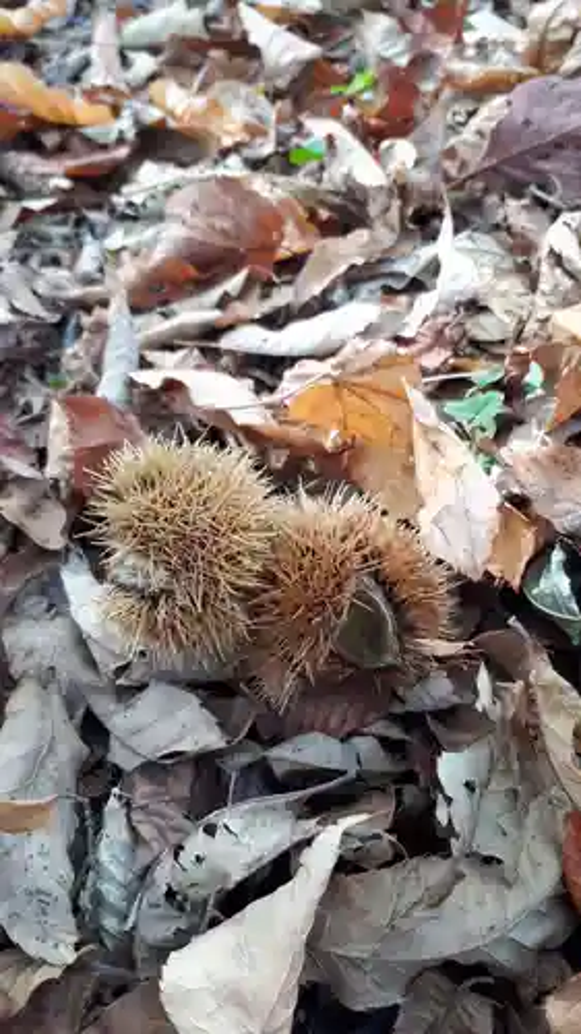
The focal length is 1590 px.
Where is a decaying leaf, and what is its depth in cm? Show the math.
Position in the image: (437, 915)
Edge pixels: (317, 960), (559, 869)
Apparent span = √((559 - 317)² + (960 - 869)²) = 259 px
Real span ≈ 6.8 cm
Depth = focal length × real span / apparent span = 1590 × 6.8 / 259 = 41.7 cm
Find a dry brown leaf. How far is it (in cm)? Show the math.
Position in the image: (453, 495)
Edge pixels: (418, 391), (478, 578)
Apparent span = √((478 - 418)² + (578 - 391)²) = 196 px
Real span ≈ 5.6 cm
Depth = focal length × real span / apparent span = 1590 × 5.6 / 196 = 45.4 cm
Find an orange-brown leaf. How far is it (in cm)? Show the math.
Position in the image: (367, 420)
Edge pixels: (342, 354), (406, 515)
Apparent span = √((406 - 342)² + (515 - 354)²) = 173 px
Real span ≈ 5.3 cm
Depth = focal length × real span / apparent span = 1590 × 5.3 / 173 = 48.7 cm
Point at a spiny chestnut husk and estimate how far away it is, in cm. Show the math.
Position in the image: (182, 544)
Edge pixels: (174, 443), (201, 662)
Apparent span = √((201 - 174)² + (662 - 443)²) = 221 px
Real span ≈ 5.9 cm
Depth = focal length × real span / apparent span = 1590 × 5.9 / 221 = 42.4 cm
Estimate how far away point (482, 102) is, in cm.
63.6
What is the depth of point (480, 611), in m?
0.467
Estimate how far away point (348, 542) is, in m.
0.426
